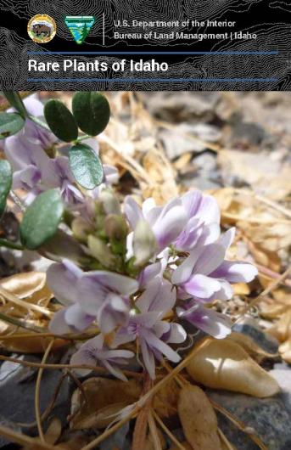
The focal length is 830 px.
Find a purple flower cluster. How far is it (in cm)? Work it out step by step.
Position in the image: (153, 284)
Endpoints: (73, 357), (232, 229)
Span in pixels = √((232 − 73)² + (357 − 229)²) = 204 px
Actual span ≈ 3.7 cm
Distance from the camera = focal length × actual span ÷ span in pixels = 830 × 3.7 ÷ 204 = 15.1 cm
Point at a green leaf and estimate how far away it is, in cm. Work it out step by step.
Position in the image: (41, 219)
Endpoints: (26, 247), (57, 189)
Span in pixels = √((57 − 26)² + (247 − 189)²) = 66 px
Actual span ≈ 1.1 cm
Distance from the camera = focal length × actual span ÷ span in pixels = 830 × 1.1 ÷ 66 = 13.8 cm
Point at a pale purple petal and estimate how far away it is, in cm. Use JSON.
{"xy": [113, 281], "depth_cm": 13.8}
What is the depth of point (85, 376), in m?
0.176
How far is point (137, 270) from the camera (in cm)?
14.4
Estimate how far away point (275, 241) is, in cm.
21.6
